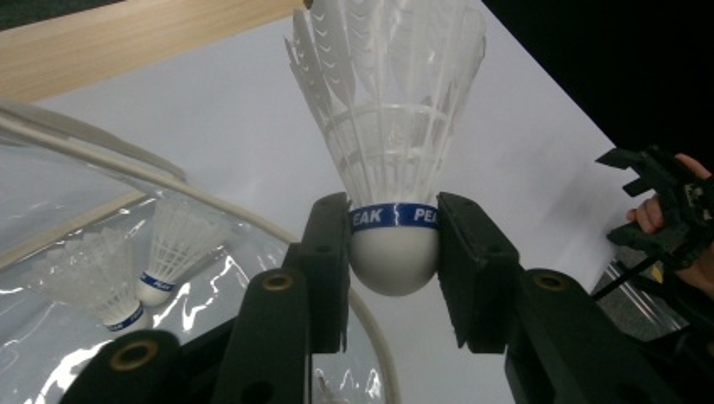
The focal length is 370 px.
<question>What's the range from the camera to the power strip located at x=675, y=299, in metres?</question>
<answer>No power strip in this image.</answer>
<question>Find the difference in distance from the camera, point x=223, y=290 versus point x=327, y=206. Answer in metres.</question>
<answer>0.212 m.</answer>
